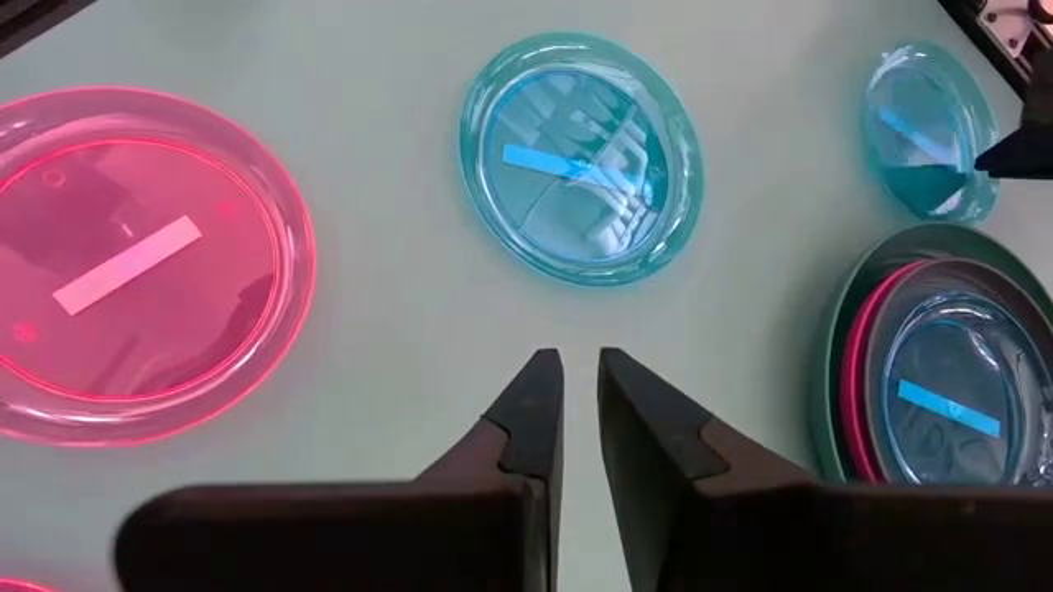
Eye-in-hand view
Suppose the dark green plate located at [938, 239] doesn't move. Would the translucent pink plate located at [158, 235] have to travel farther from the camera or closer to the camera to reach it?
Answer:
farther
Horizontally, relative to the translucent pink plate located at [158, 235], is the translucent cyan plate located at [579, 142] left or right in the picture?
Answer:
right
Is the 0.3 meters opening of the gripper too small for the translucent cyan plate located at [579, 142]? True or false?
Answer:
false
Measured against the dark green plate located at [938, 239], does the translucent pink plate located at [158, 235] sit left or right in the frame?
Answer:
left
